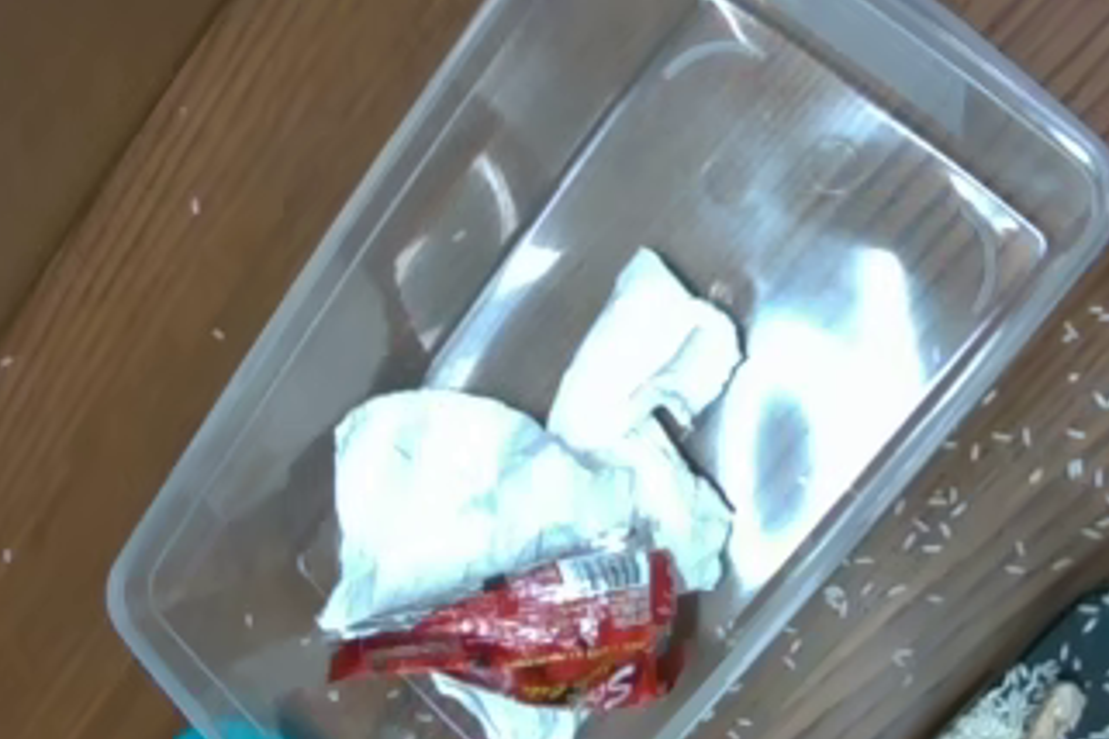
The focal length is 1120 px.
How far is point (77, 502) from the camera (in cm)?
52.8
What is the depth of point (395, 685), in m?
0.473
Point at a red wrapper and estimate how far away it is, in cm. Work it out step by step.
Pixel: (551, 637)
Endpoints: (378, 628), (668, 628)
Size in pixels = 668 - 378 = 290 px
Actual size ≈ 10.9 cm
Distance from the camera = focal length · actual size / size in pixels = 1120 · 10.9 / 290 = 42.1 cm
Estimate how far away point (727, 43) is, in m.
0.411
